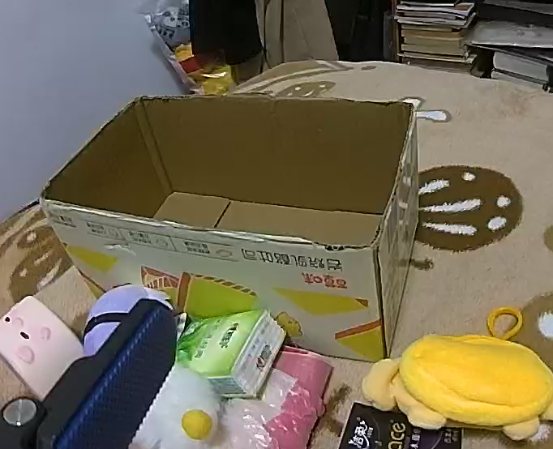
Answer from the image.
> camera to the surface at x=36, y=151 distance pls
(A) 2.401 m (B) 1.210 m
B
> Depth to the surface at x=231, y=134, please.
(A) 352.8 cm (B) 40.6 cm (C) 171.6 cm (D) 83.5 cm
B
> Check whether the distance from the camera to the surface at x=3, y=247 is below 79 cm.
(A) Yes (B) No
A
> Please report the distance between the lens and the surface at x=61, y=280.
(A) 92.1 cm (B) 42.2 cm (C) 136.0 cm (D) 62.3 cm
B
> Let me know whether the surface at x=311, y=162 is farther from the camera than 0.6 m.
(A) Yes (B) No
B
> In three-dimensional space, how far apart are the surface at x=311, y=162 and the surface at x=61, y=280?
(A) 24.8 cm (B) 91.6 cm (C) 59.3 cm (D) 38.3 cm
A
